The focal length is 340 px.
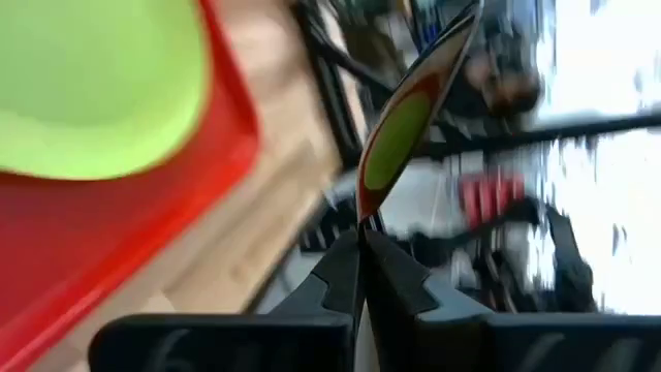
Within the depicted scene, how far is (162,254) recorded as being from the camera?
12.11 inches

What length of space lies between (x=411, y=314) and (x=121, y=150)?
27.1 cm

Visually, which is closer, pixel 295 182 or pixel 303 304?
pixel 303 304

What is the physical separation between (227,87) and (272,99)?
3.80 inches

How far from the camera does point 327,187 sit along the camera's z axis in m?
0.620

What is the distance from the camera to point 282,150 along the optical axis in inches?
19.72

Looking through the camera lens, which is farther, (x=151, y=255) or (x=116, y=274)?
(x=151, y=255)

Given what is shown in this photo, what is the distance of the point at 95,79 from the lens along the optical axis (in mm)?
260

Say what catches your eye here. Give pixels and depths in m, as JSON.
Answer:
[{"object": "tray", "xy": [115, 238], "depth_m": 0.268}, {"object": "spoon", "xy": [408, 119], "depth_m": 0.092}]

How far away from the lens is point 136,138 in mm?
272

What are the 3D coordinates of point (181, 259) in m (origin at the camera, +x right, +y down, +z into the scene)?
(-0.148, 0.069, 0.326)

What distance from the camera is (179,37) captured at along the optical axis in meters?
0.326

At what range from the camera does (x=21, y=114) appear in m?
0.213

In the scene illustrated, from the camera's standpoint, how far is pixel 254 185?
434 millimetres

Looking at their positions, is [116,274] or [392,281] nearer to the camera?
[392,281]

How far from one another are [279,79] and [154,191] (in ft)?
0.916

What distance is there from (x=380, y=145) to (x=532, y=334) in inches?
2.74

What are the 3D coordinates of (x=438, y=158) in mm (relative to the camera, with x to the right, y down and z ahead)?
(189, -55, 599)
